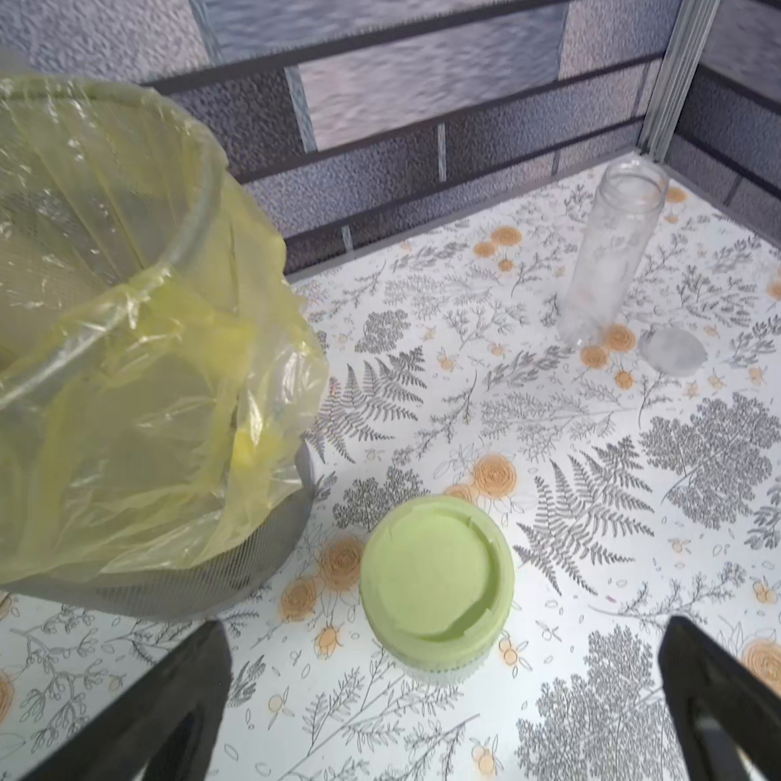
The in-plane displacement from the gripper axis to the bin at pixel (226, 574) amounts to 14.9 cm left and 15.9 cm down.
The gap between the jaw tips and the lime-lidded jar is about 13.6 cm.
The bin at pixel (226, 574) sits 26.8 cm from the gripper's fingertips.
